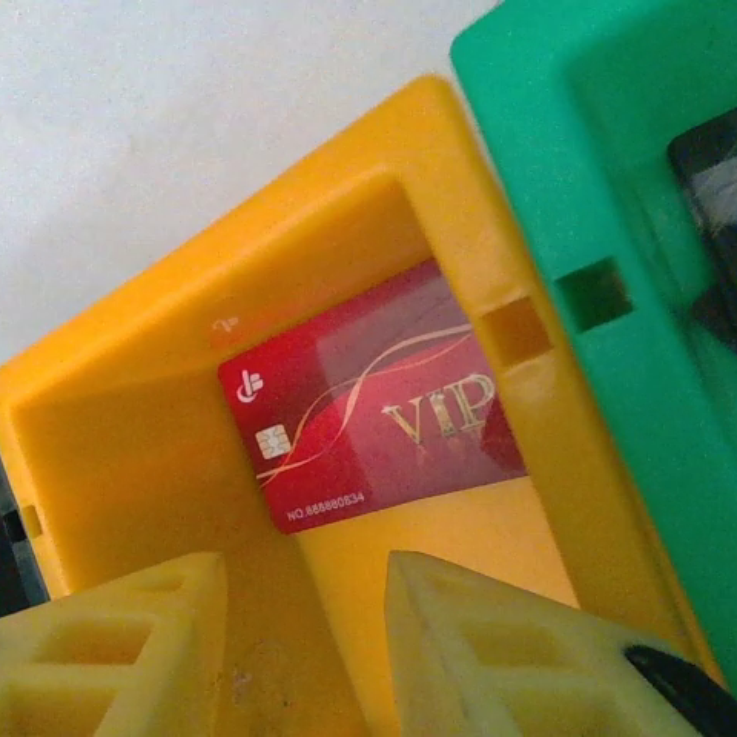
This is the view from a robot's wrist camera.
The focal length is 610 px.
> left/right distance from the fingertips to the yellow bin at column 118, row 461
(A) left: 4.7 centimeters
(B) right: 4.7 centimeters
A
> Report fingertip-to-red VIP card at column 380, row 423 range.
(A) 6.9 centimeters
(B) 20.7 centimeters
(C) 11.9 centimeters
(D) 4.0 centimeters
A
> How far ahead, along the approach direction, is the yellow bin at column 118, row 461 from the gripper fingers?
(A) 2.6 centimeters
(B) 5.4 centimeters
B
